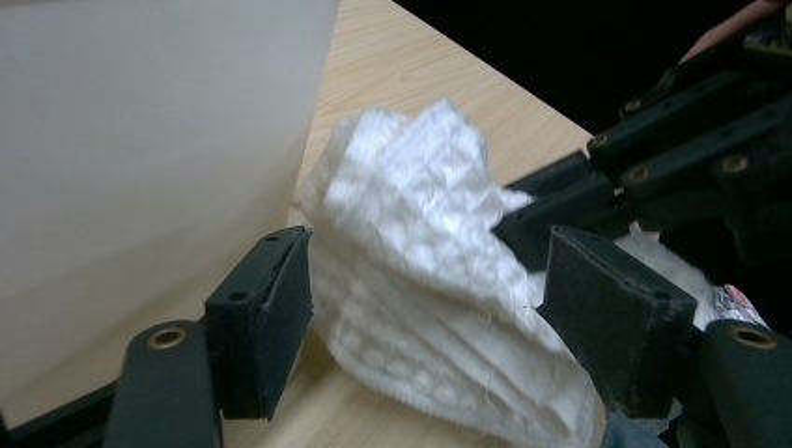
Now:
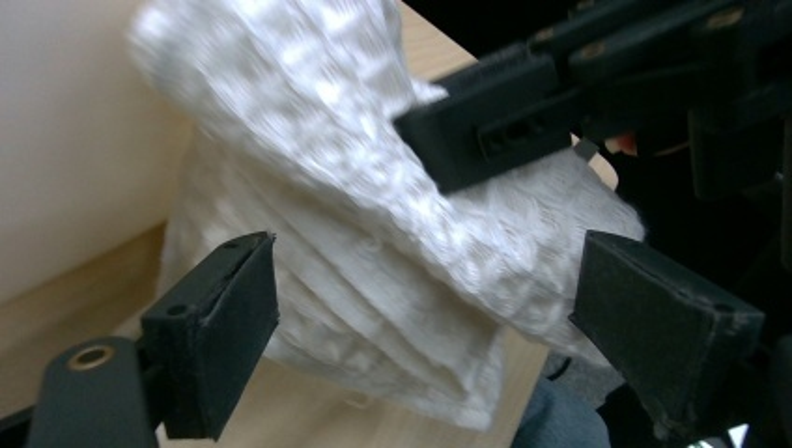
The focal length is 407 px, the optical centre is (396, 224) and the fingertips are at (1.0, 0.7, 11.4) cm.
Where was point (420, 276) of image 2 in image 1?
[520, 341]
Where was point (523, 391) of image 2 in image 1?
[601, 427]
